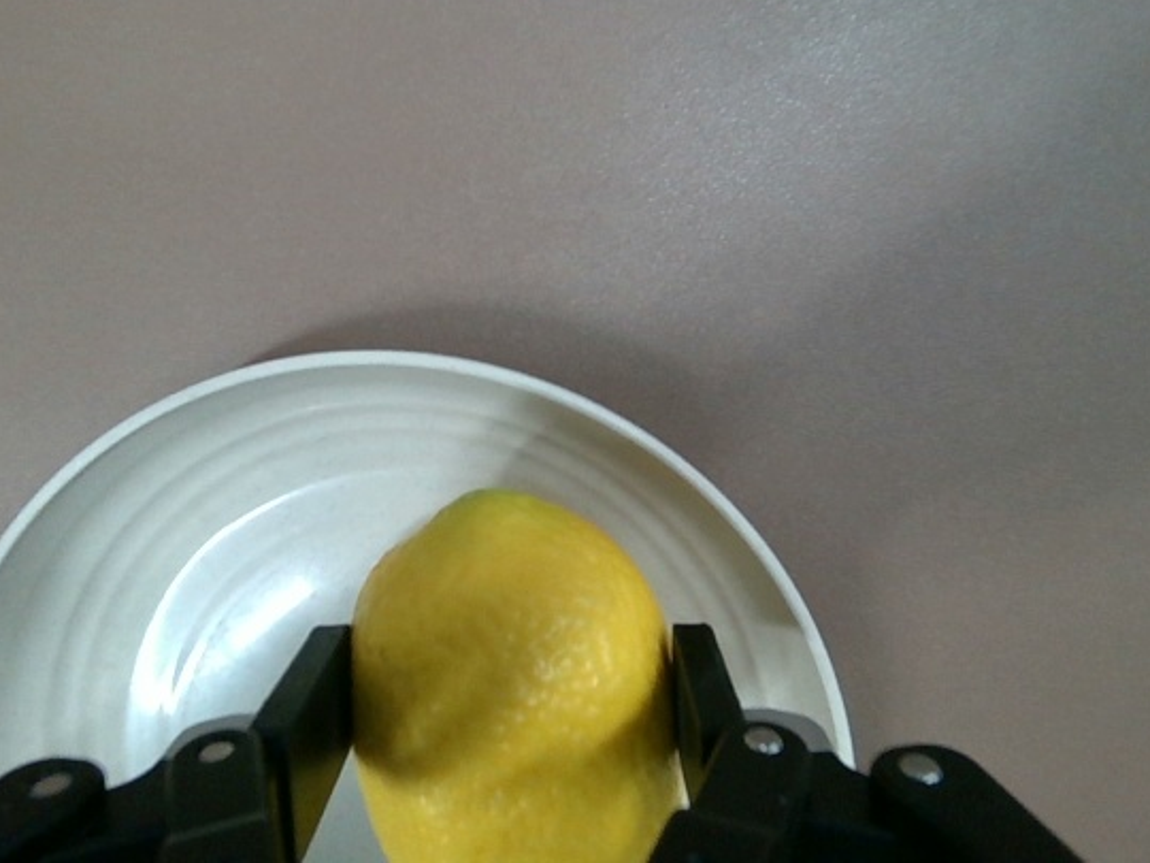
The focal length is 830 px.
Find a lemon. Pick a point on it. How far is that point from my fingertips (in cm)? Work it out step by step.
Where the fingertips would meet: pixel (512, 655), depth ≈ 16.4 cm
Lemon: pixel (512, 697), depth ≈ 13.1 cm
Ahead = object depth - fingertip depth = 13.1 - 16.4 = -3.3 cm
Right of the fingertips ≈ 0.2 cm
Down from the fingertips ≈ -0.5 cm
Distance = sqrt(ahead^2 + right^2 + down^2) = sqrt((-3.3)^2 + 0.2^2 + (-0.5)^2) = 3.3 cm
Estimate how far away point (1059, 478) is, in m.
0.190
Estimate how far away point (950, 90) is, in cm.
18.5
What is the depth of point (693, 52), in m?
0.186
